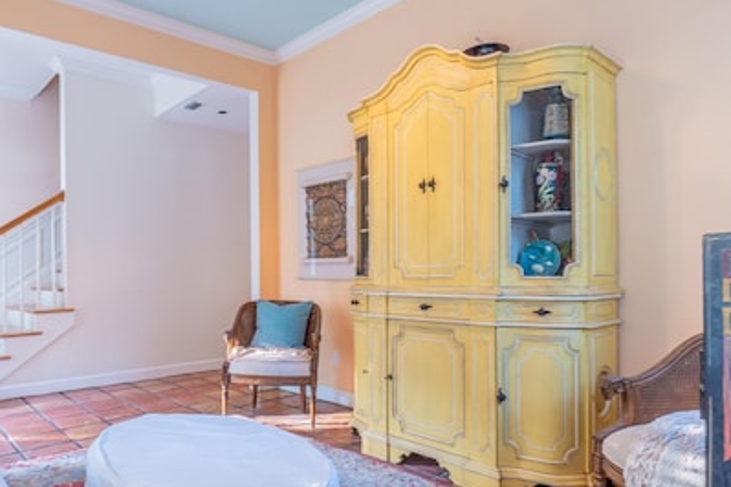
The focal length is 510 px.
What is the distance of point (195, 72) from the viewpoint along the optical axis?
4.20m

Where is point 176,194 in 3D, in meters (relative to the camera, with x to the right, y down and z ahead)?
(-2.09, -0.53, 5.44)

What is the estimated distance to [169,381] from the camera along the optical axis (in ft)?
16.3

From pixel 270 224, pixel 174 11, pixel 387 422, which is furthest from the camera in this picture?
pixel 270 224

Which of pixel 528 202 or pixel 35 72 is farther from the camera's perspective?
pixel 35 72

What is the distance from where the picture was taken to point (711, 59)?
2587mm

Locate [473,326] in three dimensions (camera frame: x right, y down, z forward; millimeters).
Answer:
(539, 436, 2705)

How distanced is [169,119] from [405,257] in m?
3.61

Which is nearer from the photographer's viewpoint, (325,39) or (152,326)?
(325,39)

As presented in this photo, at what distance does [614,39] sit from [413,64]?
3.33ft

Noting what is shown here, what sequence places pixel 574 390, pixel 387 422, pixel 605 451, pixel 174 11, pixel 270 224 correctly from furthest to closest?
pixel 270 224
pixel 174 11
pixel 387 422
pixel 574 390
pixel 605 451

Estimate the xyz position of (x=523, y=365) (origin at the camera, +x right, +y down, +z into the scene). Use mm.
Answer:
(755, 606, 2599)

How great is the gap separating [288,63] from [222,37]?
2.09 feet

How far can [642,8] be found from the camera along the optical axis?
9.14 ft

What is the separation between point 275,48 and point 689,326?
381 centimetres

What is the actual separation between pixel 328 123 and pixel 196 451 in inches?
121

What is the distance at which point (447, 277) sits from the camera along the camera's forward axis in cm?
283

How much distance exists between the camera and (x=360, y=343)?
3319 millimetres

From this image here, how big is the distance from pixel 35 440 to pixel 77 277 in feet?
6.14

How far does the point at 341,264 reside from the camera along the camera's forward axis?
4189 millimetres

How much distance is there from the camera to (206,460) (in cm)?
170

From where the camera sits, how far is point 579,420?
2.52 meters

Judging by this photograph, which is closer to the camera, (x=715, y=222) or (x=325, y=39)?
(x=715, y=222)
